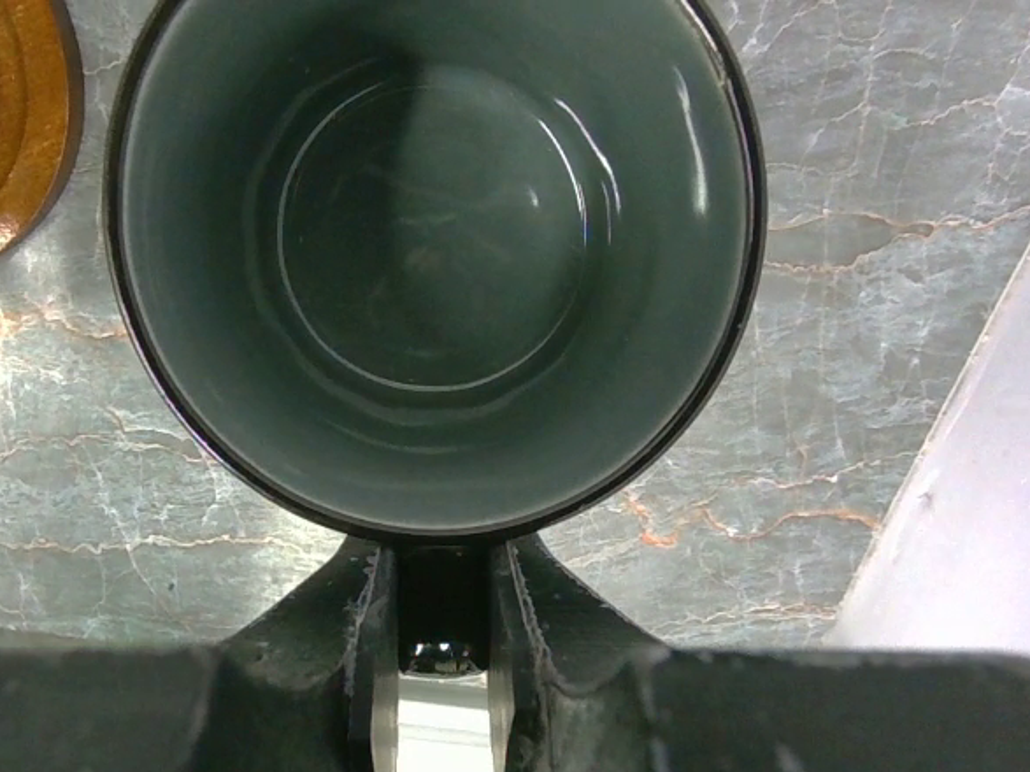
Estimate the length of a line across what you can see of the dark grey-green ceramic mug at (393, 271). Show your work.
Physical span ≈ 8.7 cm
Edges: (114, 271), (757, 271)
Apparent span = 757 - 114 = 643 px
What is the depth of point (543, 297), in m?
0.136
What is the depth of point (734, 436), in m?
0.256
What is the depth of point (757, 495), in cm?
26.7
